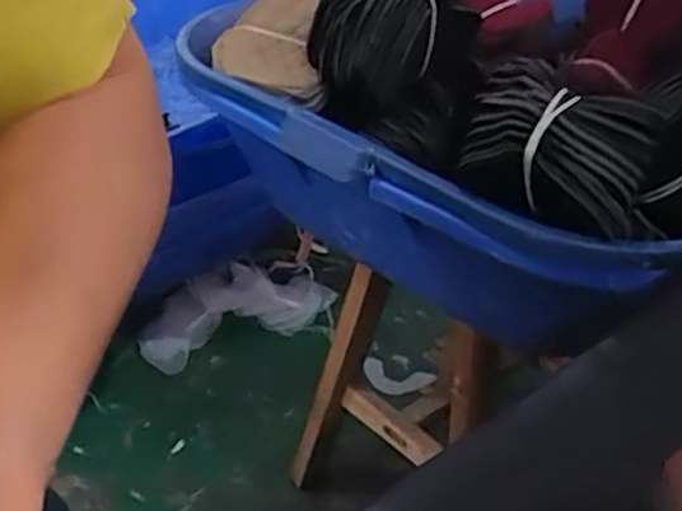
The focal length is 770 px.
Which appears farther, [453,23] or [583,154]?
[453,23]

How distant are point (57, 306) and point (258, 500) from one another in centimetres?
101.6

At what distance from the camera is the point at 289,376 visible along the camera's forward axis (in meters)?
1.325

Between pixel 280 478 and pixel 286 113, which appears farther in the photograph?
pixel 280 478

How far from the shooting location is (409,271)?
0.646 metres

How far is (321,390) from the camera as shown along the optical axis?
101.8 cm

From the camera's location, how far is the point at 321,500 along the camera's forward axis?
1159mm

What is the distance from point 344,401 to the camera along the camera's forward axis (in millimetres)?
1041

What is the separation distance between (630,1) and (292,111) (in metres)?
0.479

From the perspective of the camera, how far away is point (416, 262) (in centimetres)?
62.0

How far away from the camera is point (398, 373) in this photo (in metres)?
1.423

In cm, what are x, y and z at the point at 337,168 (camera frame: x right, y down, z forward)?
(-0.2, -6.0, 52.9)

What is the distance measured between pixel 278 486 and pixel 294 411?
0.130 m

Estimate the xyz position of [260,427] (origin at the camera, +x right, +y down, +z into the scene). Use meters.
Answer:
(-0.133, 0.284, 1.264)

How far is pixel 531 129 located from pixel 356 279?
49.8 cm

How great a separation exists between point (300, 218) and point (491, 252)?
28.2 centimetres

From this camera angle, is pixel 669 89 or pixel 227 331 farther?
pixel 227 331

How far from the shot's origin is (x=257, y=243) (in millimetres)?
1641

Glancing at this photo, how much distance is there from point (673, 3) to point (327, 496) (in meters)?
0.799

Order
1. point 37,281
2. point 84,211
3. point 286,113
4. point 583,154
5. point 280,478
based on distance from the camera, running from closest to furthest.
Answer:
point 37,281 < point 84,211 < point 583,154 < point 286,113 < point 280,478

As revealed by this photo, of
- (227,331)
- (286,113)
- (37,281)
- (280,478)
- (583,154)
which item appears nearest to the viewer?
(37,281)

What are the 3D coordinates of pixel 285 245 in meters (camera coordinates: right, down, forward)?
(-0.119, -0.020, 1.652)

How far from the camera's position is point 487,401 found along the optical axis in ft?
2.713
